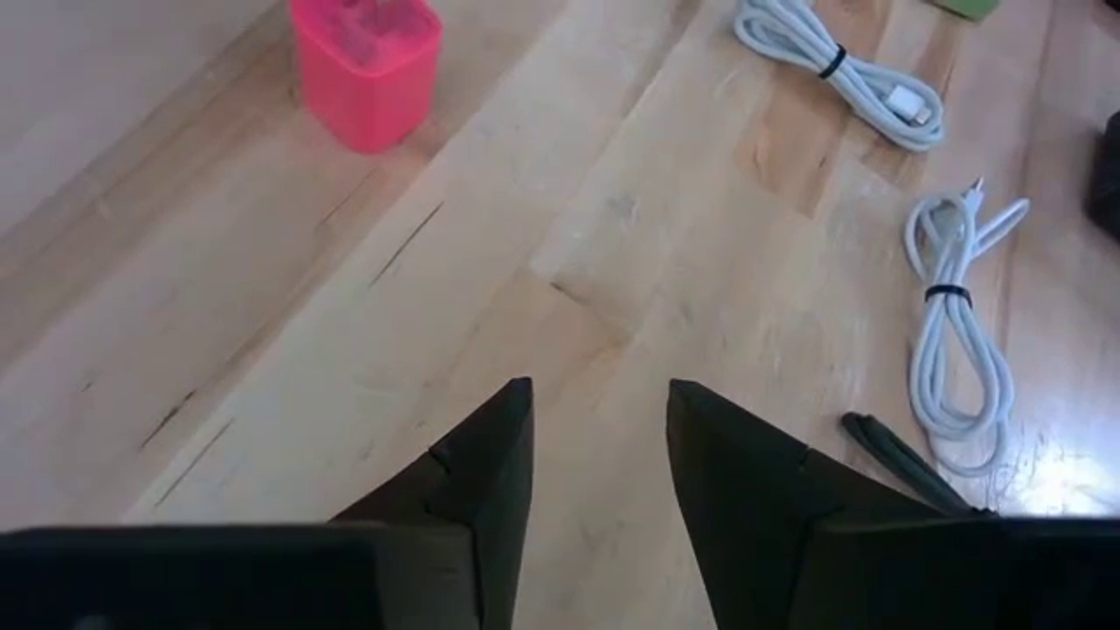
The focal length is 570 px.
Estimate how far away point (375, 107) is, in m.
0.166
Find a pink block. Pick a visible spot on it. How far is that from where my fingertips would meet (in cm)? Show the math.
Where the fingertips would meet: at (613, 409), depth ≈ 10.9 cm
Pink block: at (368, 41), depth ≈ 15.6 cm
Forward = object depth − fingertip depth = 15.6 − 10.9 = 4.7 cm
Right of the fingertips ≈ -6.3 cm
Down from the fingertips ≈ -9.3 cm
Straight-line distance = √(forward² + right² + down²) = √(4.7² + (-6.3)² + (-9.3)²) = 12.2 cm
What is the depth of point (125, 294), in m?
0.152
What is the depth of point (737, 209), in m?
0.225
